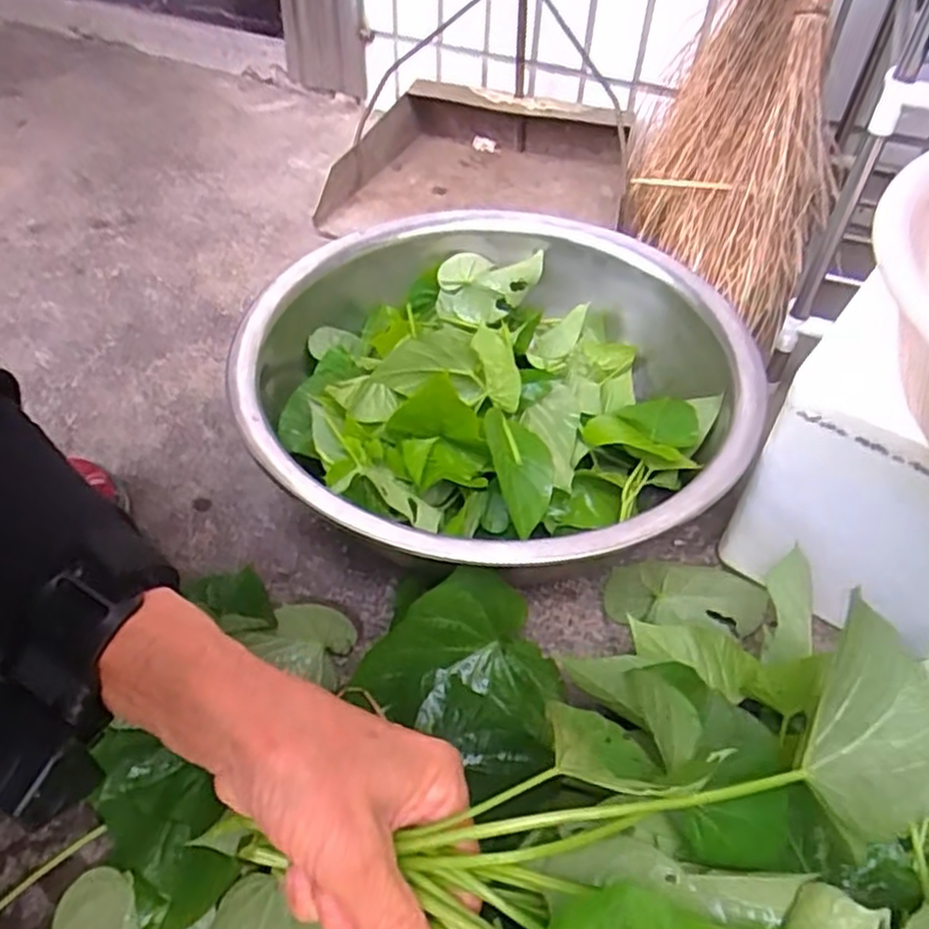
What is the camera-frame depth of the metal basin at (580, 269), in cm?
59.1
